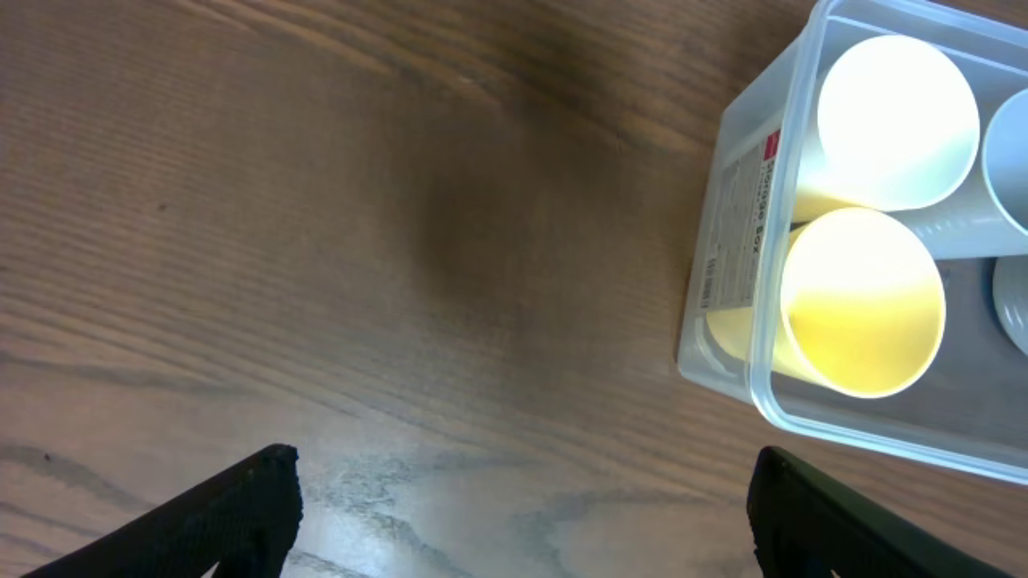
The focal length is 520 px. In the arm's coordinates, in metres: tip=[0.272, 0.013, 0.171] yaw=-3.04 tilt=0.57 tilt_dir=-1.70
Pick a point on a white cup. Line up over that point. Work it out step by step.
White cup: at (890, 142)
Where the gripper would land: (465, 387)
Error right in the image: about 0.175 m
Error up in the image: about 0.112 m
Image right, in the arm's axes = (cos(yaw), sin(yaw)) = (cos(-3.04), sin(-3.04)) = (-0.995, -0.101)
Image up, in the arm's axes = (-sin(yaw), cos(yaw)) = (0.101, -0.995)
Move = error right * image right + error up * image up = 0.175 * (-0.995, -0.101) + 0.112 * (0.101, -0.995) = (-0.163, -0.129) m
Goal = tip + move = (0.272, 0.013) + (-0.163, -0.129) = (0.109, -0.116) m
Distance to move = sqrt((-0.163)^2 + (-0.129)^2) = 0.208 m
Already lined up (within 0.02 m)? 0.208 >= 0.02, so no
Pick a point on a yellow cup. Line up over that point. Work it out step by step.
Yellow cup: at (861, 320)
Where the gripper would land: (465, 387)
Error right in the image: about 0.179 m
Error up in the image: about 0.036 m
Image right, in the arm's axes = (cos(yaw), sin(yaw)) = (cos(-3.04), sin(-3.04)) = (-0.995, -0.101)
Image up, in the arm's axes = (-sin(yaw), cos(yaw)) = (0.101, -0.995)
Move = error right * image right + error up * image up = 0.179 * (-0.995, -0.101) + 0.036 * (0.101, -0.995) = (-0.174, -0.054) m
Goal = tip + move = (0.272, 0.013) + (-0.174, -0.054) = (0.098, -0.041) m
Distance to move = sqrt((-0.174)^2 + (-0.054)^2) = 0.182 m
Already lined up (within 0.02 m)? 0.182 >= 0.02, so no
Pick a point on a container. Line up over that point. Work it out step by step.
Container: at (951, 424)
Where the gripper would land: (465, 387)
Error right in the image: about 0.290 m
Error up in the image: about -0.023 m
Image right, in the arm's axes = (cos(yaw), sin(yaw)) = (cos(-3.04), sin(-3.04)) = (-0.995, -0.101)
Image up, in the arm's axes = (-sin(yaw), cos(yaw)) = (0.101, -0.995)
Move = error right * image right + error up * image up = 0.290 * (-0.995, -0.101) + (-0.023) * (0.101, -0.995) = (-0.291, -0.006) m
Goal = tip + move = (0.272, 0.013) + (-0.291, -0.006) = (-0.019, 0.007) m
Distance to move = sqrt((-0.291)^2 + (-0.006)^2) = 0.291 m
Already lined up (within 0.02 m)? 0.291 >= 0.02, so no
